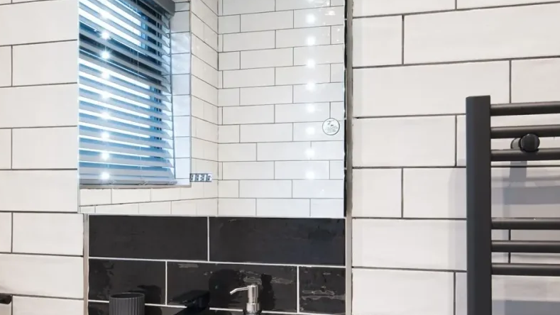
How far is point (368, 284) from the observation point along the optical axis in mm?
998

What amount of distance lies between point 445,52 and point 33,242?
0.96m

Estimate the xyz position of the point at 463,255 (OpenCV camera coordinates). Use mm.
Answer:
(333, 180, 961)

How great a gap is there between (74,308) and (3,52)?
61 cm

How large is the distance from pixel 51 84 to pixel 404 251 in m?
0.84

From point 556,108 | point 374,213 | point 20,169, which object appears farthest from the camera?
point 20,169

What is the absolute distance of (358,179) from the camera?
101 cm

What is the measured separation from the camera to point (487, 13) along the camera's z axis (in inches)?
38.6

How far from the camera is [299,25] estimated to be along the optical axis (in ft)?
3.50

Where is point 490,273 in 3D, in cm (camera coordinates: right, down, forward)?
(34, 19, 86)

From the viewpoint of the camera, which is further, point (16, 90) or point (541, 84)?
point (16, 90)

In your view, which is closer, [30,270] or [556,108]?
[556,108]

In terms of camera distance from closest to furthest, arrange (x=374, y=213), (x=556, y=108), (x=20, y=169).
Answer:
(x=556, y=108), (x=374, y=213), (x=20, y=169)

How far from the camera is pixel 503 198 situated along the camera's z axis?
0.96m

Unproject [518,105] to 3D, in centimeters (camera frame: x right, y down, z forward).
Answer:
(38, -8, 86)

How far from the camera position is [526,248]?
0.86 m

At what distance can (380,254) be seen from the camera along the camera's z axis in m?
1.00

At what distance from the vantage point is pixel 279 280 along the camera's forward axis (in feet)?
3.40

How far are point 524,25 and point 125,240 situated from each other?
89cm

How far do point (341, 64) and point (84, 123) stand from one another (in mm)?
582

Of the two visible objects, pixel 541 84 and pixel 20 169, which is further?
pixel 20 169

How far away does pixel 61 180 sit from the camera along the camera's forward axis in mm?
1153

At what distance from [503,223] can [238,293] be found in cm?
51
